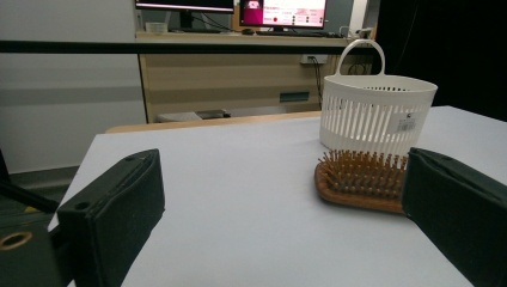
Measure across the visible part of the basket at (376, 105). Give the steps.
True size ≈ 14.3 cm
Edges: (324, 84), (422, 122)
Size in pixels = √((422 - 324)² + (122 - 84)²) = 105 px
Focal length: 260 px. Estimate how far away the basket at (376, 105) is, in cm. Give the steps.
Distance from the camera = focal length · true size / size in pixels = 260 · 14.3 / 105 = 35.4 cm
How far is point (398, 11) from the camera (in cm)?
135.9
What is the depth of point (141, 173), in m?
0.078
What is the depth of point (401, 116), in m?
0.336
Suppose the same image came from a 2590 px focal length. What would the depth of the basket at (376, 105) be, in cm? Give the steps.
Distance from the camera = focal length · true size / size in pixels = 2590 · 14.3 / 105 = 352.7 cm
